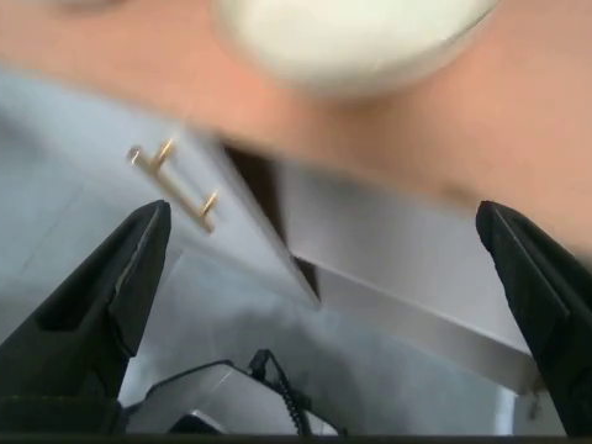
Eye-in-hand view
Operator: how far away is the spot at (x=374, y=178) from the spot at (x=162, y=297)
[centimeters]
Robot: ~95.7 cm.
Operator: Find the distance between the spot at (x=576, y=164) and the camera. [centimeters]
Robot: ~16.6 cm.
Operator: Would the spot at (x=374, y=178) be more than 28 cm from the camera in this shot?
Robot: No.
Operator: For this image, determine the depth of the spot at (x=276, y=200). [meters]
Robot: ~0.602 m.
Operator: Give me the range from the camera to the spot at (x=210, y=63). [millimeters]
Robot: ~229 mm.
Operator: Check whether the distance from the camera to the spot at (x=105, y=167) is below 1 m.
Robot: Yes.
